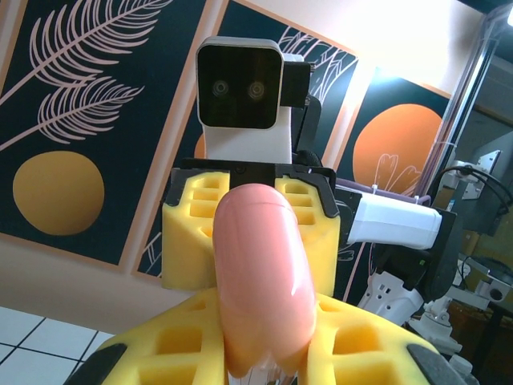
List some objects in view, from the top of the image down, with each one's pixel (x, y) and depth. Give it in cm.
- botanical wall art: [88, 90]; 63.6 cm
- botanical wall art: [392, 136]; 76.8 cm

